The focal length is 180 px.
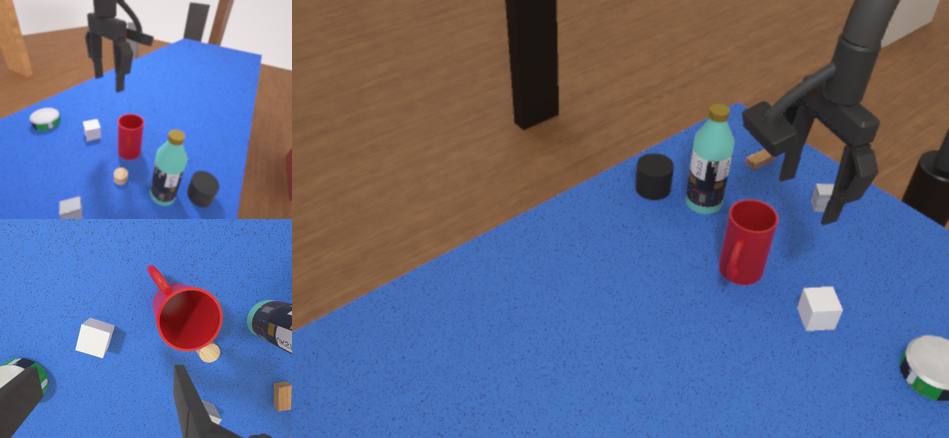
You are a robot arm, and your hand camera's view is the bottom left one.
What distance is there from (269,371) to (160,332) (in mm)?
260

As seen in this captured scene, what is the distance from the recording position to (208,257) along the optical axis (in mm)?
272

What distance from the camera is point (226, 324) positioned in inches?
11.89

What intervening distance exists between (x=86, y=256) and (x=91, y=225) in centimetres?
4.4

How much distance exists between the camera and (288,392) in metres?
0.321

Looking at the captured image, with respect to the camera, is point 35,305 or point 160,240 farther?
point 35,305

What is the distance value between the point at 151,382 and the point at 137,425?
10.4cm

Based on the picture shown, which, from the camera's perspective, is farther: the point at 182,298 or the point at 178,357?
the point at 178,357

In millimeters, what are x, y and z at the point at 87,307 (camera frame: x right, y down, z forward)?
(-95, -34, 294)

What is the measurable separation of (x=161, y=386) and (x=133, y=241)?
0.251m

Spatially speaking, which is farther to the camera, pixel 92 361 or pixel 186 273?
pixel 92 361

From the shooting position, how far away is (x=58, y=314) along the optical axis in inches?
11.67

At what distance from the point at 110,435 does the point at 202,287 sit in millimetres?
337

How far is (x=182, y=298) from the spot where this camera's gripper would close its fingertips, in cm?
20.8

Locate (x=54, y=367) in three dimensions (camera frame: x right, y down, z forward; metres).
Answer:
(-0.164, 0.070, 0.324)

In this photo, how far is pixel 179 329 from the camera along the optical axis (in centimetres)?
26.4

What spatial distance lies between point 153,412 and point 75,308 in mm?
244

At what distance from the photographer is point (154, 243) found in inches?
10.50

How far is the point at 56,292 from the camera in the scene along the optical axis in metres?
0.287

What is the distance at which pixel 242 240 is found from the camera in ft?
0.871

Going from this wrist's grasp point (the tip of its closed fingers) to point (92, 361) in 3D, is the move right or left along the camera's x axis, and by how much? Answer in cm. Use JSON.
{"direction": "left", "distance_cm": 7.1}

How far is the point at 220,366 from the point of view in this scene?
0.324m

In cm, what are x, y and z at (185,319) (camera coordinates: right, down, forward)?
(6.4, -1.4, 29.5)

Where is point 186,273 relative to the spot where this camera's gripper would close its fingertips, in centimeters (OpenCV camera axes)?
(8.6, -11.9, 16.6)
